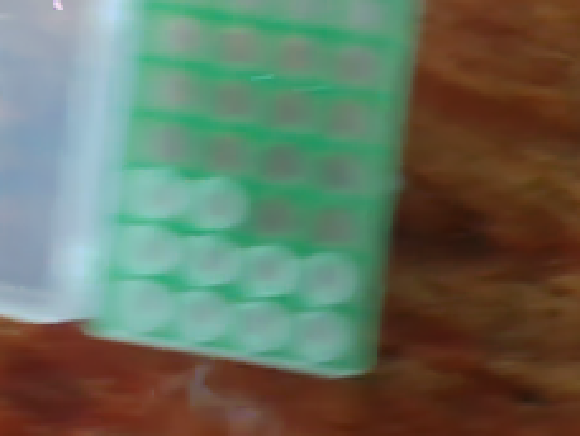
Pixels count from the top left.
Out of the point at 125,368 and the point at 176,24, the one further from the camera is the point at 125,368.
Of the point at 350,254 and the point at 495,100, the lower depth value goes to the point at 350,254.
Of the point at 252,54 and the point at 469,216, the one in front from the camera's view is the point at 252,54.
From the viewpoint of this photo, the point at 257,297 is 34cm away.
